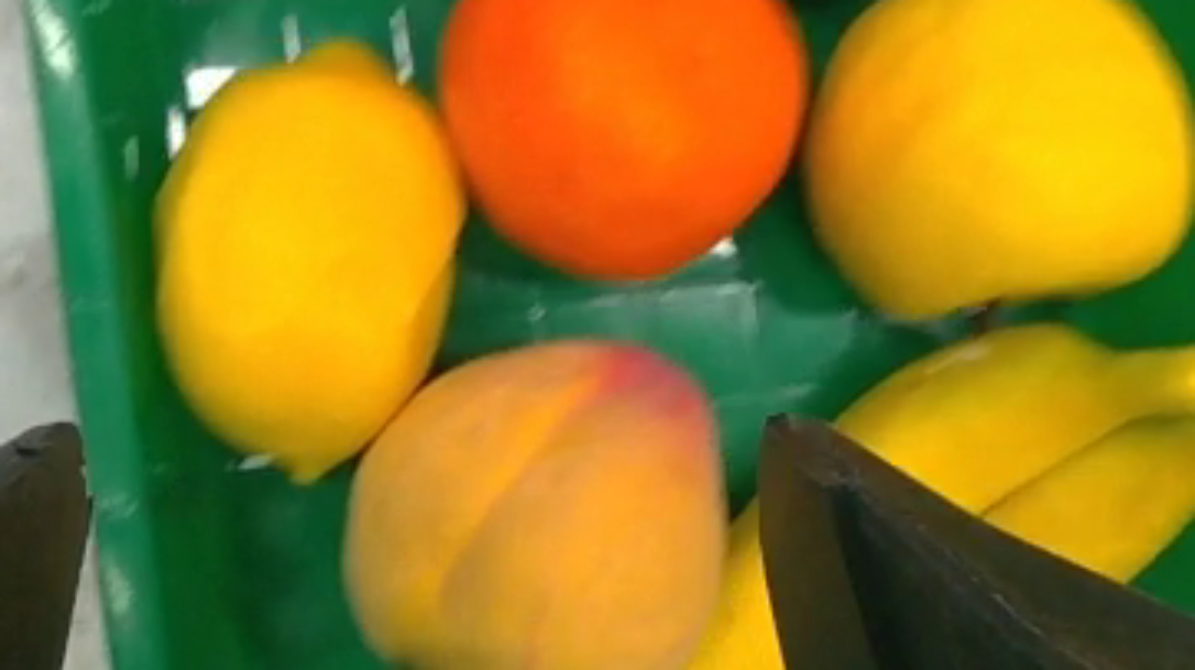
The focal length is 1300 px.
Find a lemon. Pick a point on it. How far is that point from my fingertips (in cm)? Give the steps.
Where the fingertips would meet: at (428, 460), depth ~ 14.9 cm
Lemon: at (311, 196), depth ~ 24.8 cm
Ahead = object depth - fingertip depth = 24.8 - 14.9 = 9.9 cm
Right of the fingertips ~ -2.6 cm
Down from the fingertips ~ -3.7 cm
Straight-line distance = sqrt(ahead**2 + right**2 + down**2) = sqrt(9.9**2 + (-2.6)**2 + (-3.7)**2) = 10.9 cm
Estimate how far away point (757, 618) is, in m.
0.276
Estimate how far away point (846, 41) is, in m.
0.276
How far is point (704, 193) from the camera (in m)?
0.251
